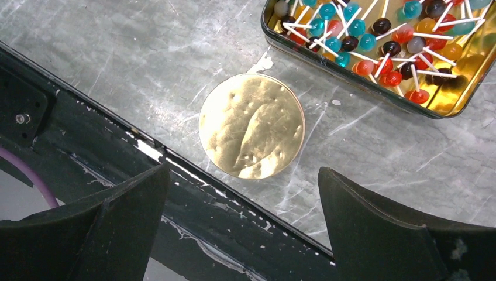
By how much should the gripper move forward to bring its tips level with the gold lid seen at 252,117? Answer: 2.2 inches
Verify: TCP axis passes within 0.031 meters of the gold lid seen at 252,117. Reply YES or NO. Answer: YES
